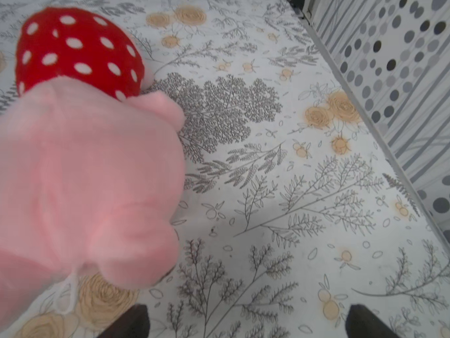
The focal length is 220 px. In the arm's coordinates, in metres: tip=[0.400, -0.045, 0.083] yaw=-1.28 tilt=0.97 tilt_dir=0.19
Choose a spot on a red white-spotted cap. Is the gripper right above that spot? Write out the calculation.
Red white-spotted cap: pixel (78, 54)
Where the gripper would land: (234, 319)
Gap right in the image ≈ -0.108 m
Gap up in the image ≈ 0.131 m
Image right, in the arm's axes = (cos(yaw), sin(yaw)) = (cos(-1.28), sin(-1.28)) = (0.287, -0.958)
Image up, in the arm's axes = (-sin(yaw), cos(yaw)) = (0.958, 0.287)
Move = gap right × image right + gap up × image up = -0.108 × (0.287, -0.958) + 0.131 × (0.958, 0.287) = (0.095, 0.141) m
Target = tip + move = (0.400, -0.045) + (0.095, 0.141) = (0.495, 0.096) m
Distance to move = √(0.095² + 0.141²) = 0.170 m
Lined up (within 0.02 m)? 0.170 ≥ 0.02, so no
